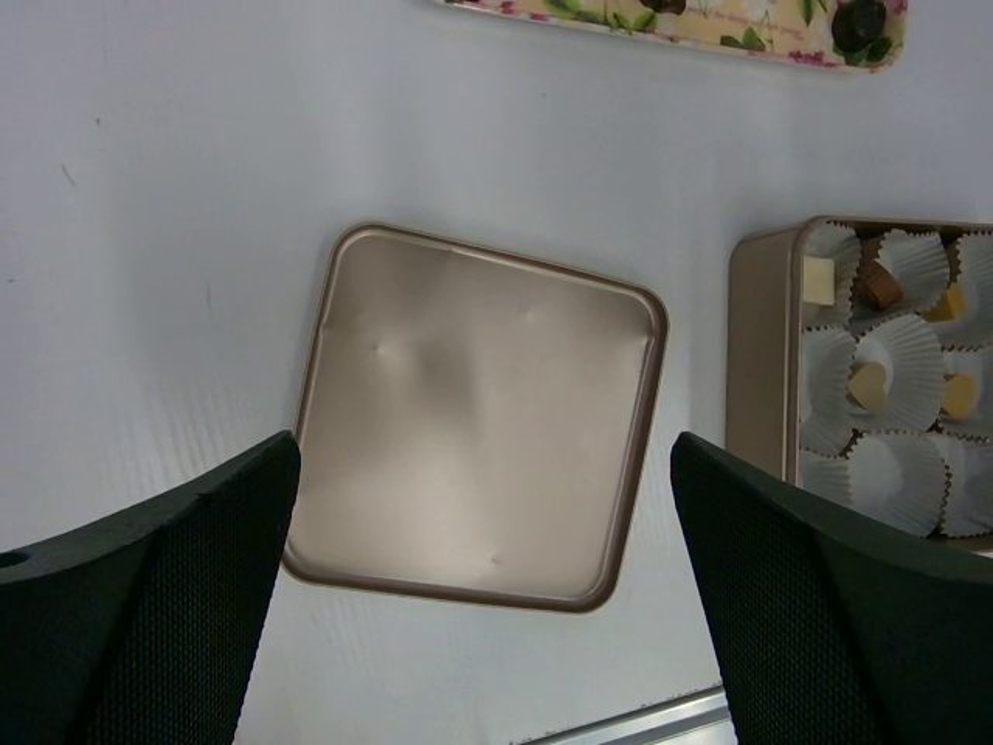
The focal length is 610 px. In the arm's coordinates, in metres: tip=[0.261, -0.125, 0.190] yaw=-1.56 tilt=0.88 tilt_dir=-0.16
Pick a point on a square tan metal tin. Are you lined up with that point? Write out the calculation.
Square tan metal tin: pixel (477, 404)
Going straight down, the gripper lands at: (417, 406)
Error right in the picture ≈ 0.032 m
Error up in the picture ≈ 0.002 m
Picture right, in the arm's axes = (cos(yaw), sin(yaw)) = (cos(-1.56), sin(-1.56)) = (0.011, -1.000)
Picture up, in the arm's axes = (-sin(yaw), cos(yaw)) = (1.000, 0.011)
Move = error right × picture right + error up × picture up = 0.032 × (0.011, -1.000) + 0.002 × (1.000, 0.011) = (0.002, -0.032) m
Target = tip + move = (0.261, -0.125) + (0.002, -0.032) = (0.263, -0.157) m
Distance to move = √(0.002² + (-0.032)²) = 0.032 m
Lined up (within 0.02 m)? 0.032 ≥ 0.02, so no
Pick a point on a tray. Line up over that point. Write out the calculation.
Tray: pixel (767, 30)
Going straight down, the gripper lands at: (417, 406)
Error right in the picture ≈ 0.200 m
Error up in the picture ≈ 0.218 m
Picture right, in the arm's axes = (cos(yaw), sin(yaw)) = (cos(-1.56), sin(-1.56)) = (0.011, -1.000)
Picture up, in the arm's axes = (-sin(yaw), cos(yaw)) = (1.000, 0.011)
Move = error right × picture right + error up × picture up = 0.200 × (0.011, -1.000) + 0.218 × (1.000, 0.011) = (0.220, -0.198) m
Target = tip + move = (0.261, -0.125) + (0.220, -0.198) = (0.481, -0.323) m
Distance to move = √(0.220² + (-0.198)²) = 0.296 m
Already lined up (within 0.02 m)? 0.296 ≥ 0.02, so no
